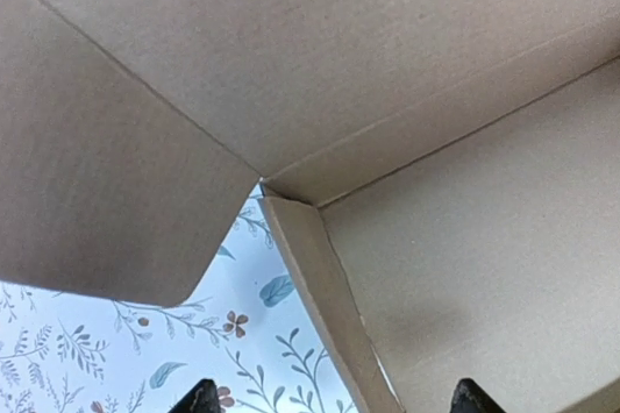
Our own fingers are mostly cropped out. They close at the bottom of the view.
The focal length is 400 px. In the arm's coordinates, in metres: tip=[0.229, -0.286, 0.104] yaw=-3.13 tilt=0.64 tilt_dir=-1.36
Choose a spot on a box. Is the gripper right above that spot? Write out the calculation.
Box: at (494, 268)
Spot straight below the gripper: (361, 347)
Gap right in the image ≈ 0.066 m
Gap up in the image ≈ 0.034 m
Image right, in the arm's axes = (cos(yaw), sin(yaw)) = (cos(-3.13), sin(-3.13)) = (-1.000, -0.012)
Image up, in the arm's axes = (-sin(yaw), cos(yaw)) = (0.012, -1.000)
Move = gap right × image right + gap up × image up = 0.066 × (-1.000, -0.012) + 0.034 × (0.012, -1.000) = (-0.066, -0.035) m
New position = tip + move = (0.229, -0.286) + (-0.066, -0.035) = (0.163, -0.321) m
Length of the move = √((-0.066)² + (-0.035)²) = 0.075 m
Lined up (within 0.02 m)? 0.075 ≥ 0.02, so no
